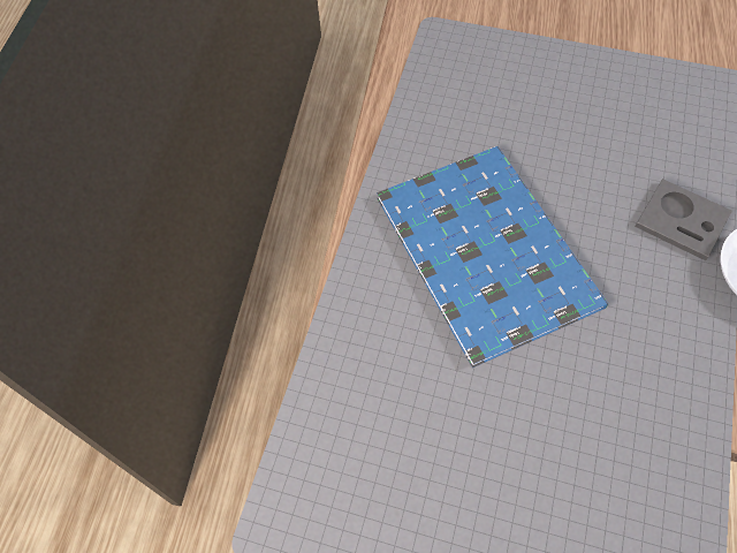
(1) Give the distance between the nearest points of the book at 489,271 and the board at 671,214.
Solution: ~8.0 centimeters.
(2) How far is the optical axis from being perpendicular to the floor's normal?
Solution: ~61 deg.
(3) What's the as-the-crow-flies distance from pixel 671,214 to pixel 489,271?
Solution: ~21.0 centimeters.
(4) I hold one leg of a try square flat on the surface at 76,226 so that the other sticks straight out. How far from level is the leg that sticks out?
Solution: ~0 deg.
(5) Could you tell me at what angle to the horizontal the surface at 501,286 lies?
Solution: ~0 deg.
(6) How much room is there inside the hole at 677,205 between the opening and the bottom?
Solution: ~0.7 centimeters.
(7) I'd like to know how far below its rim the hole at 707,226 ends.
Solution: ~0.6 centimeters.
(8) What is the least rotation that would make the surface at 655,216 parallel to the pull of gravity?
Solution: ~90 deg.
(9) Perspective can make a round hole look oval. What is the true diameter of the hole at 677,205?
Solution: ~3.3 centimeters.
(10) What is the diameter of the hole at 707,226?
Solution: ~1.3 centimeters.
